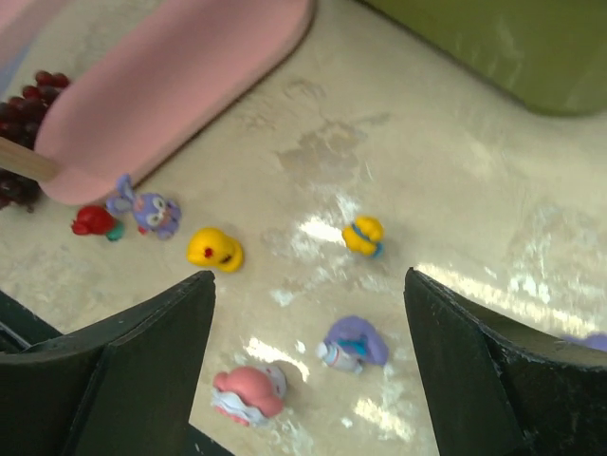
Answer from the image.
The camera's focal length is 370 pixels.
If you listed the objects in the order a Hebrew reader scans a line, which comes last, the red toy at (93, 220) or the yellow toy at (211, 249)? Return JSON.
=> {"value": "the red toy"}
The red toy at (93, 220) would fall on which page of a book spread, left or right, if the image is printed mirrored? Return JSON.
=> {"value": "right"}
